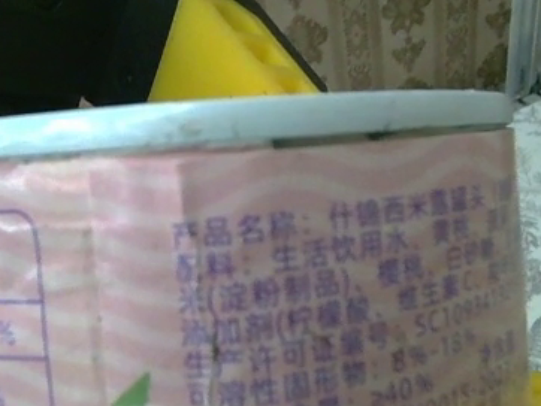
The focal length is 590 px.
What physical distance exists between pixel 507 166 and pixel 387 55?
0.713 meters

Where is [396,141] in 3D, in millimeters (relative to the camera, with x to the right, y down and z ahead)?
(11, -6, 54)

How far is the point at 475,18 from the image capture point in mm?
768

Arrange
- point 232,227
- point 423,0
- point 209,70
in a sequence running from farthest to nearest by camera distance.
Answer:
point 423,0 → point 209,70 → point 232,227

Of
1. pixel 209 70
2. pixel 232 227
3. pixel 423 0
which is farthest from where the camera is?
pixel 423 0

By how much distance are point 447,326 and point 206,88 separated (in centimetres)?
8.1

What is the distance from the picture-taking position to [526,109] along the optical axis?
30.28 inches

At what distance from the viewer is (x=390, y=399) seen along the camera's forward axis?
0.178 feet

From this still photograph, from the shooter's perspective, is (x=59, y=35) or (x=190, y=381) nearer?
(x=190, y=381)

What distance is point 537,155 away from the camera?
701 mm

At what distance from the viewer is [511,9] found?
781mm

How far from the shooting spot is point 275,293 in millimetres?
49

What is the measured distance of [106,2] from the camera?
5.31 inches

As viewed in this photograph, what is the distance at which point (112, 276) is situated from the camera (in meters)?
0.047

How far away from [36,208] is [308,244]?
2.3 centimetres

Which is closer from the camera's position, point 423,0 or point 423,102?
point 423,102

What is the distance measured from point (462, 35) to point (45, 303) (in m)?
0.807

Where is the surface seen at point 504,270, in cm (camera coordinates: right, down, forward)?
(2.4, 0.7, 6.4)

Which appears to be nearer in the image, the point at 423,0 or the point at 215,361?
the point at 215,361

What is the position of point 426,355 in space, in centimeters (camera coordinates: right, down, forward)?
(1.4, 1.4, 5.7)

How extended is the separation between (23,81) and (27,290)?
0.319 ft

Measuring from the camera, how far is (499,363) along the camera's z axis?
0.064 m

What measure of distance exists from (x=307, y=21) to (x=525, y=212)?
1.029 ft
